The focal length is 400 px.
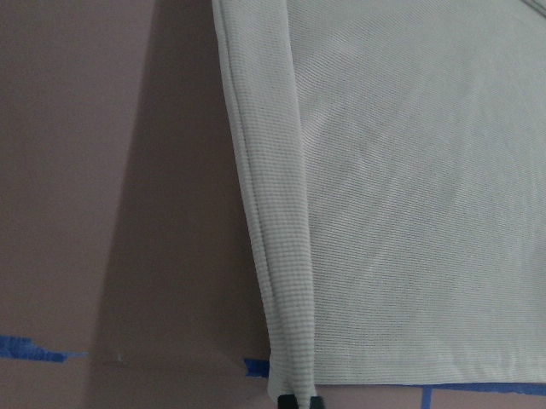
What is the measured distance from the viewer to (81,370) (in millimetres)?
197

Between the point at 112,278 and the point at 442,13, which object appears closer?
the point at 112,278

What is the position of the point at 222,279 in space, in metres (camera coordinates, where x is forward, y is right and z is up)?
(0.235, -0.030, -0.043)

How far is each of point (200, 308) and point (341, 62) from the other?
198 mm

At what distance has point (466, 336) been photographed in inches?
12.63

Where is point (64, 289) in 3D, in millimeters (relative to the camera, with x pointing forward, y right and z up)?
(198, -104, -41)

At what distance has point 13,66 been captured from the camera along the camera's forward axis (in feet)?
0.64

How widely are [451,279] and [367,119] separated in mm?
147

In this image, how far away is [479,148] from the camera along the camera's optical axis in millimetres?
356

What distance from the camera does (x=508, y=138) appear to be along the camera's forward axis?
1.239ft

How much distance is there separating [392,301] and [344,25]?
20.7 cm

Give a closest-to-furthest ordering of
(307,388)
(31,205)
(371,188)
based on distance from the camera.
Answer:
(307,388) < (31,205) < (371,188)

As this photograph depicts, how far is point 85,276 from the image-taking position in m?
0.20

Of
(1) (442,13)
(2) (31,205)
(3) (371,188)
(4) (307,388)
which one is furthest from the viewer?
(1) (442,13)

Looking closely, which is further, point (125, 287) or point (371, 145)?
point (371, 145)

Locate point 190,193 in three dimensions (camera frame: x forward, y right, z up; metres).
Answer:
(0.231, -0.048, 0.008)

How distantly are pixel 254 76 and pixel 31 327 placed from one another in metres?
0.17

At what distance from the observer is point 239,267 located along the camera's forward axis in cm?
24.0

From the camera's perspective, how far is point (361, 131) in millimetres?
293

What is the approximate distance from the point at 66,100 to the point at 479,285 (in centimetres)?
33.5

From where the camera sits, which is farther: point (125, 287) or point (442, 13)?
point (442, 13)

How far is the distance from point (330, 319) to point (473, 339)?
0.14 metres

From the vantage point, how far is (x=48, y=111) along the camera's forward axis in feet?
0.66
